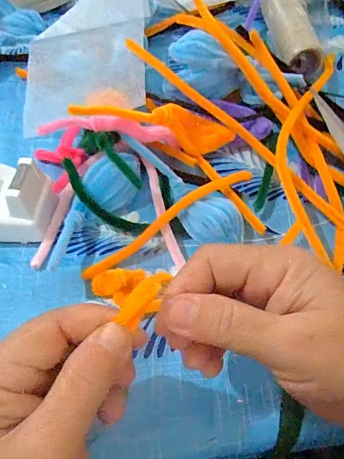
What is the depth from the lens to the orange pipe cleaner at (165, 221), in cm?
27.0
